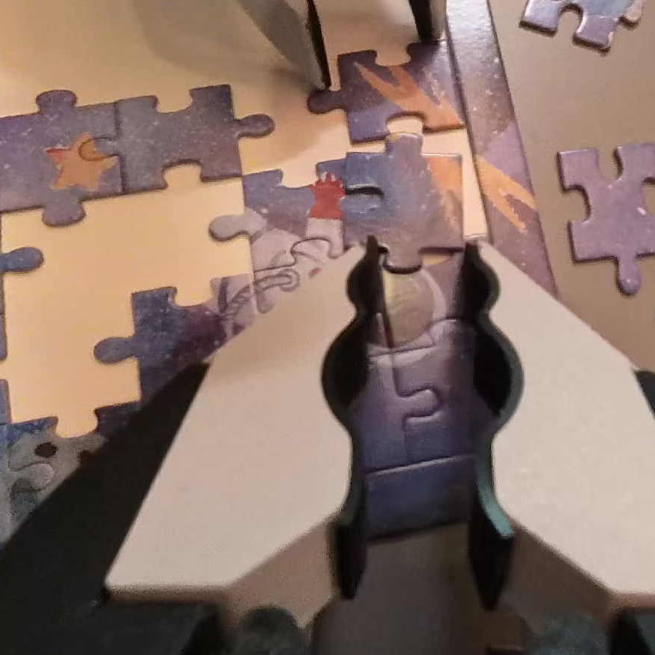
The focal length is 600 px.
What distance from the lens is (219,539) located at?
0.07m

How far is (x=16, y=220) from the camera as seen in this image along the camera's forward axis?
17.4cm

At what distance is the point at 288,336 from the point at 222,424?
0.02 meters

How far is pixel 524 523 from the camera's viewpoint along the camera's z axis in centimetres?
6.9

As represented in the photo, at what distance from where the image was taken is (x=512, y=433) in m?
0.08

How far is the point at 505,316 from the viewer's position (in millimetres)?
101

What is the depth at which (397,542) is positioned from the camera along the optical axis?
0.481ft

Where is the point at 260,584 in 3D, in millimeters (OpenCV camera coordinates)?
(-6, 27, 68)

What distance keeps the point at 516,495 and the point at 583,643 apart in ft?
0.06

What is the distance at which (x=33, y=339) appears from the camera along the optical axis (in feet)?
0.55

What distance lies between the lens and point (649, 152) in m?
0.15

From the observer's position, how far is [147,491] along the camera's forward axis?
7.9cm

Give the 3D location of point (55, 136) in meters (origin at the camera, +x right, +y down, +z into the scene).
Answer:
(-0.071, -0.052, 0.175)

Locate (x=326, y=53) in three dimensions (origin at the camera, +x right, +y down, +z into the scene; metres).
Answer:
(0.001, -0.078, 0.171)
